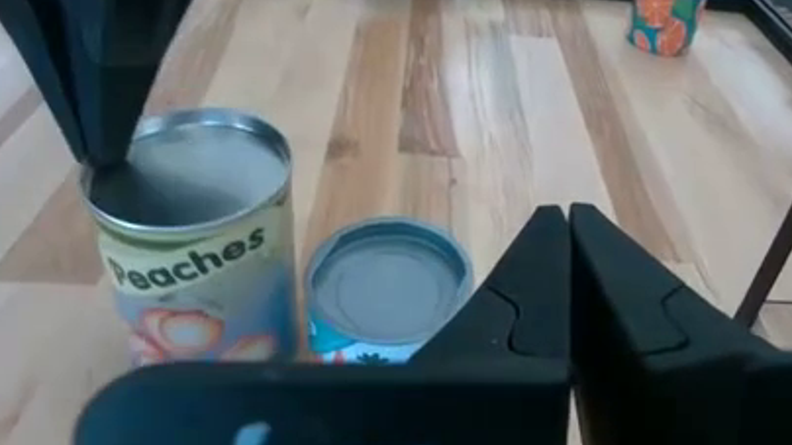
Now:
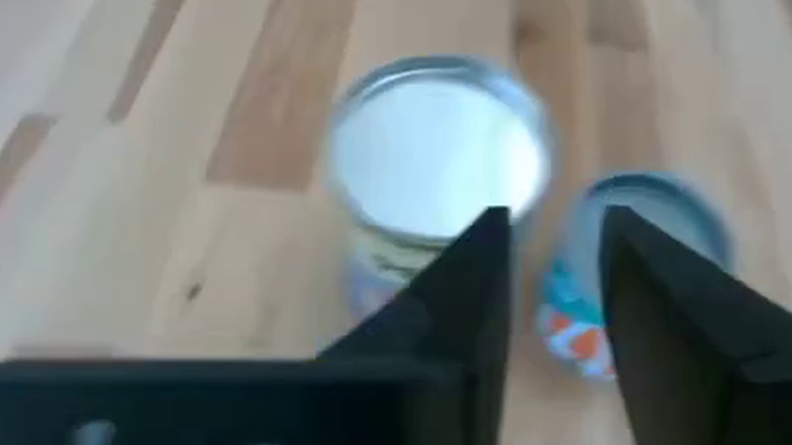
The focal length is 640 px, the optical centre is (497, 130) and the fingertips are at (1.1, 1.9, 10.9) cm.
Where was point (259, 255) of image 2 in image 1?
[33, 338]
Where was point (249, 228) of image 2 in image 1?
[28, 315]
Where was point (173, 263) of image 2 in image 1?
out of view
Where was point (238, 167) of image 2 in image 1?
[29, 266]
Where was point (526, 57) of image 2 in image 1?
[337, 165]
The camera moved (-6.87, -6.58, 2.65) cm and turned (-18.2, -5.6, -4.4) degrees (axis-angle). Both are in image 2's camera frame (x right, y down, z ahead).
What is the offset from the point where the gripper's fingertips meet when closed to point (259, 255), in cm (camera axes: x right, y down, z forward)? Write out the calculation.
In image 1: (33, 338)
Lens distortion: small
Without the rotation = (33, 338) rotated by (18.2, 5.6, 4.4) degrees = (133, 92)
Disparity in y = 92 - 255 = -163 px
Pixels from centre = 92 - 130 = -38 px
Depth = (focal length * move down - pixels from centre * move ahead) / disparity = (640 * (-6.58) - (-38) * 2.65) / (-163) = (-4211.2 - (-100.7)) / (-163) = -4110.5 / (-163) = 25.2 cm
Right of the camera = (x - centre x) * depth / focal length = (259 - 497) * 25.2 / 640 = -9.4 cm
Down from the camera = (y - centre y) * depth / focal length = (255 - 130) * 25.2 / 640 = 4.9 cm
From the fingertips = (right, down, depth) - fingertips = (-9.4, 4.9, 25.2) - (1.1, 1.9, 10.9) = (-10.5, 3.0, 14.3) cm
Between the fingers? no
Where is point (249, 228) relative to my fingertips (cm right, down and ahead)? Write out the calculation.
In image 1: (28, 315)
Lens distortion: small
Without the rotation = (28, 315) rotated by (18.2, 5.6, 4.4) degrees = (126, 71)
Disparity in y = 71 - 228 = -157 px
Pixels from centre = 71 - 130 = -59 px
Depth = (focal length * move down - pixels from centre * move ahead) / disparity = (640 * (-6.58) - (-59) * 2.65) / (-157) = (-4211.2 - (-156.35)) / (-157) = -4054.85 / (-157) = 25.8 cm
Right of the camera = (x - centre x) * depth / focal length = (249 - 497) * 25.8 / 640 = -10.0 cm
Down from the camera = (y - centre y) * depth / focal length = (228 - 130) * 25.8 / 640 = 4.0 cm
From the fingertips = (right, down, depth) - fingertips = (-10.0, 4.0, 25.8) - (1.1, 1.9, 10.9) = (-11.1, 2.1, 14.9) cm
Between the fingers? no
